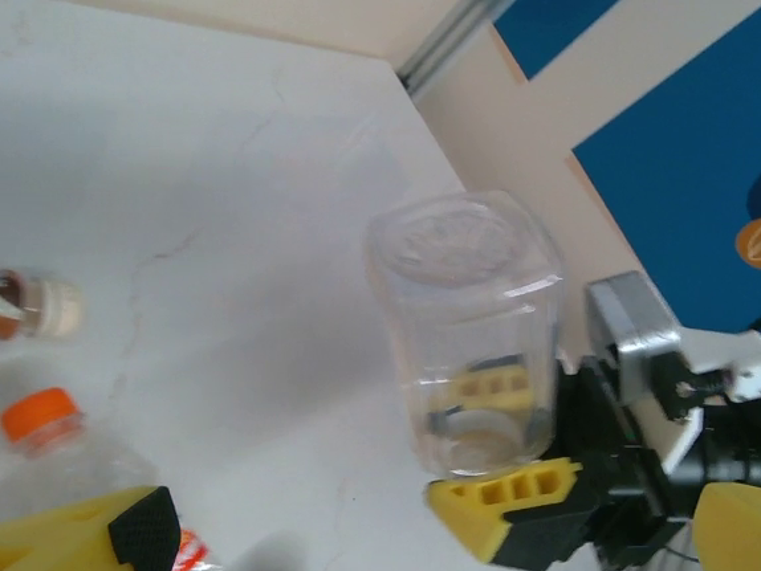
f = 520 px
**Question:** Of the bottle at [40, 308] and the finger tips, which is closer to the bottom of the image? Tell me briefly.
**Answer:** The finger tips are closer to the bottom edge than the bottle at [40, 308].

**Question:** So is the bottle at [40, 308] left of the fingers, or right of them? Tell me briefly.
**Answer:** Left for the bottle at [40, 308].

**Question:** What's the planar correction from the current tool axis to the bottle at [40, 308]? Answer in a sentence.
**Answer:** Move 20.5 cm left and 4.1 cm down.

